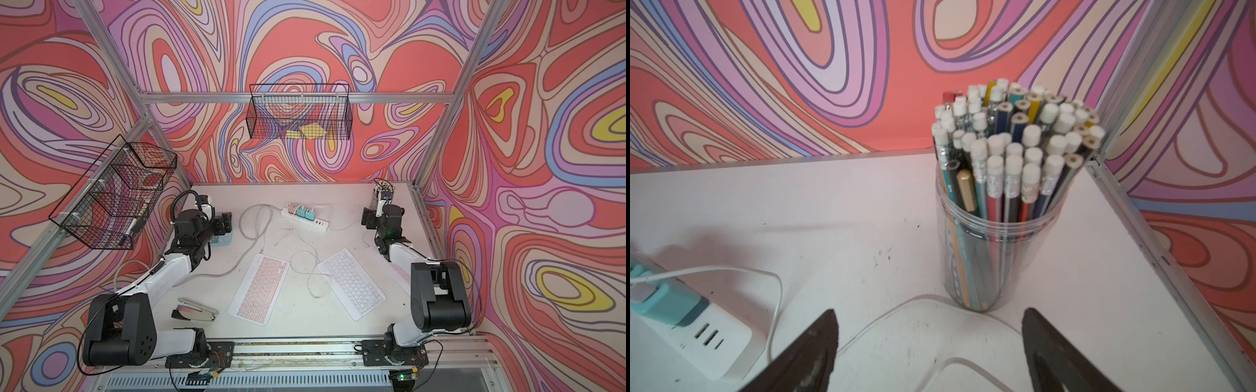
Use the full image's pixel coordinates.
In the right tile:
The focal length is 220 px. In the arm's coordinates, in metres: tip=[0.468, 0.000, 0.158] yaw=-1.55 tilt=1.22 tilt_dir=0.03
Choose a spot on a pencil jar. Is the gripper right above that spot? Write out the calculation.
Pencil jar: at (995, 238)
Where the gripper would land: (940, 371)
Gap right in the picture ~ 0.035 m
Gap up in the picture ~ 0.042 m
Picture right, in the arm's axes = (cos(yaw), sin(yaw)) = (cos(-1.55), sin(-1.55)) = (0.021, -1.000)
Picture up, in the arm's axes = (-sin(yaw), cos(yaw)) = (1.000, 0.021)
Move = gap right * picture right + gap up * picture up = 0.035 * (0.021, -1.000) + 0.042 * (1.000, 0.021) = (0.043, -0.034) m
Target = tip + move = (0.468, 0.000) + (0.043, -0.034) = (0.511, -0.034) m
Distance to move = sqrt(0.043**2 + (-0.034)**2) = 0.055 m
Lined up (within 0.02 m)? 0.055 >= 0.02, so no
